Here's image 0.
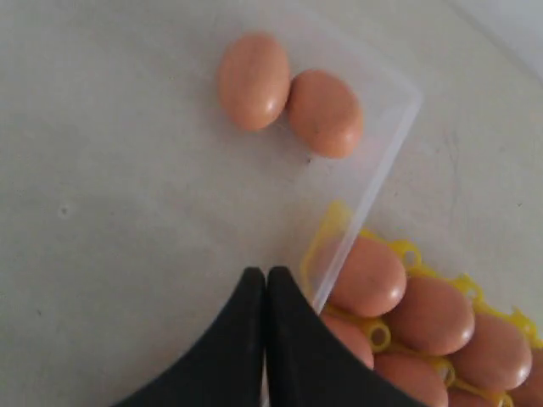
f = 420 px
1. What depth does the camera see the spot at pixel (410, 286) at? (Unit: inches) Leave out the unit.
9.1
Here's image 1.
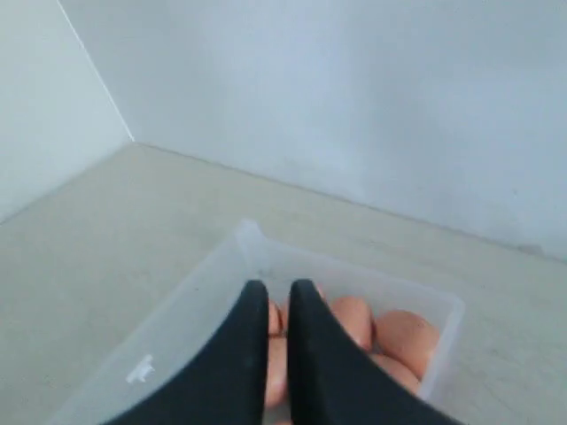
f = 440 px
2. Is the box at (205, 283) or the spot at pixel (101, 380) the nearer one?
spot at pixel (101, 380)
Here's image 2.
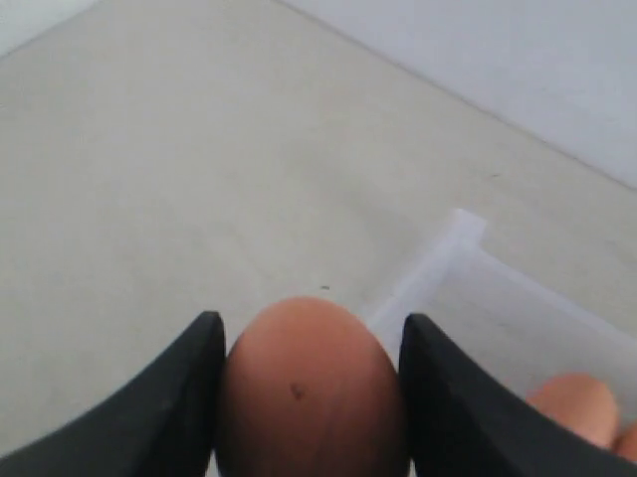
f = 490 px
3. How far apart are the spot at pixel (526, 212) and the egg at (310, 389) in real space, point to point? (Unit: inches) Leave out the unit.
12.3
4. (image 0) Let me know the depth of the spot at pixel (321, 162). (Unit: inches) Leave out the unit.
10.9
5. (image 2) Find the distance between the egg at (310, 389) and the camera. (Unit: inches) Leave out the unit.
3.4
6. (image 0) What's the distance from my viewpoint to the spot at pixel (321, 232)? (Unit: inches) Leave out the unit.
10.6
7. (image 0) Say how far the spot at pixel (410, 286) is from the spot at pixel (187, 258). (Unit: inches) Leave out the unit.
5.0
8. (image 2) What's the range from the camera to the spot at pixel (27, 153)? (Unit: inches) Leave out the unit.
18.3
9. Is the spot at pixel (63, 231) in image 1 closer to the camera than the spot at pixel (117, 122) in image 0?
no
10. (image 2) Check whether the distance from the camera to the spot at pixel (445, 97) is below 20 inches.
yes
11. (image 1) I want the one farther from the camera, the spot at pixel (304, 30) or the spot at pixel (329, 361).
spot at pixel (304, 30)
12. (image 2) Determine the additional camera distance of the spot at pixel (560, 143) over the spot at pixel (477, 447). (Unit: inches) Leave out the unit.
12.3
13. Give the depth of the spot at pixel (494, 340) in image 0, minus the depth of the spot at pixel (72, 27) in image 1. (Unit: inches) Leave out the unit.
-22.9
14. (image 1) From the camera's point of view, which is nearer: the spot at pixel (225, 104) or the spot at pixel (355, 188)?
spot at pixel (355, 188)
